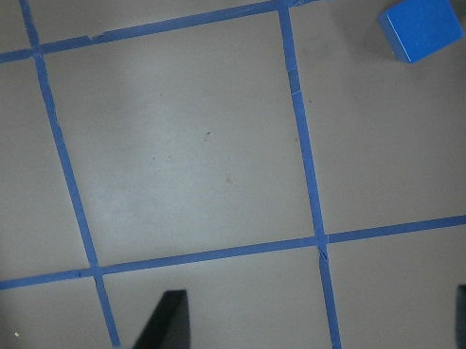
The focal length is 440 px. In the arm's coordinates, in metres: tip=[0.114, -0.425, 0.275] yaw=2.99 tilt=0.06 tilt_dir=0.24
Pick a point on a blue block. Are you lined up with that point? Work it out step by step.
Blue block: at (421, 25)
Going straight down, the gripper lands at: (315, 159)
Gap right in the picture ≈ 0.087 m
Gap up in the picture ≈ 0.121 m
Picture right, in the arm's axes = (cos(yaw), sin(yaw)) = (cos(2.99), sin(2.99)) = (-0.989, 0.151)
Picture up, in the arm's axes = (-sin(yaw), cos(yaw)) = (-0.151, -0.989)
Move = gap right * picture right + gap up * picture up = 0.087 * (-0.989, 0.151) + 0.121 * (-0.151, -0.989) = (-0.104, -0.107) m
Goal = tip + move = (0.114, -0.425) + (-0.104, -0.107) = (0.010, -0.532) m
Distance to move = sqrt((-0.104)^2 + (-0.107)^2) = 0.149 m
Lined up (within 0.02 m)? 0.149 >= 0.02, so no
